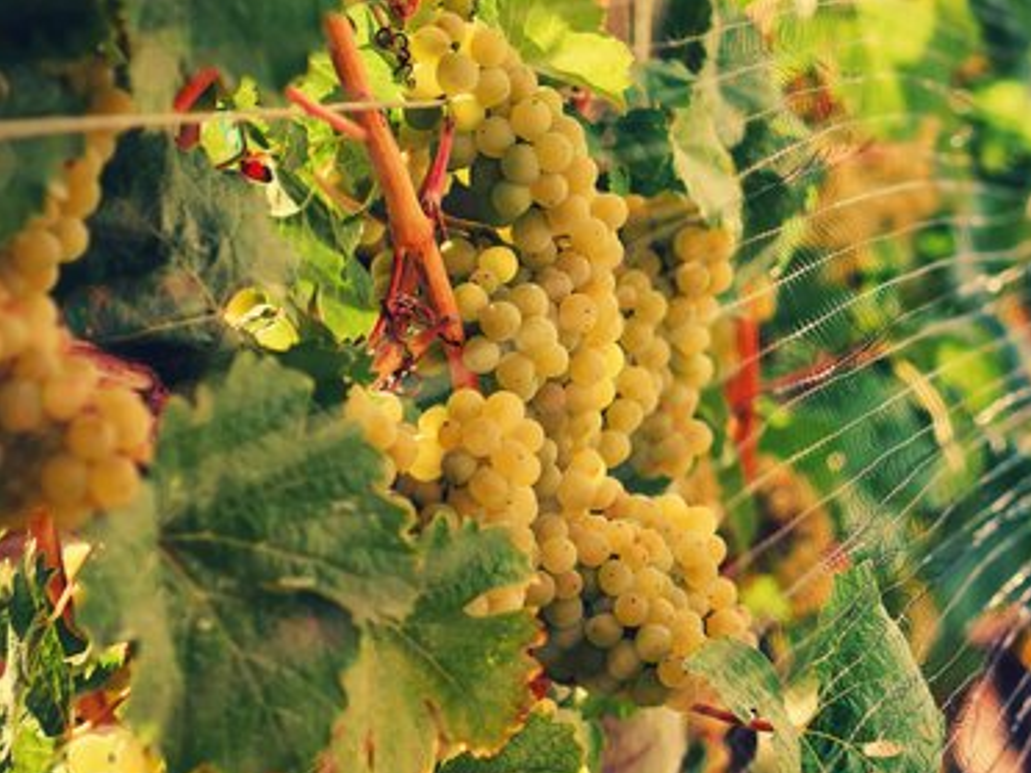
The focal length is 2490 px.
Query: Which is further into the scene, the surface at [84, 65] or the grape stem @ [400, 203]?
Result: grape stem @ [400, 203]
Query: Find the depth of the green leaf @ [250, 572]. [cm] No need to be exact.
Result: 62
Query: Depth reading at the surface at [212, 491] in cm? No need to be exact.
Result: 62
Query: Can you estimate how far the green leaf @ [250, 572] is from the surface at [212, 491] in cm? No need to be exact.
Result: 2
Query: Please compute the straight-line distance between the grape stem @ [400, 203] and the surface at [159, 369]. [cm] No need to be exact.
Result: 9
Query: farther from camera: the surface at [159, 369] or the surface at [730, 84]?
Result: surface at [730, 84]
Query: Between the surface at [730, 84] and the surface at [84, 65], how far is it in cm? No need to be exact.
Result: 36
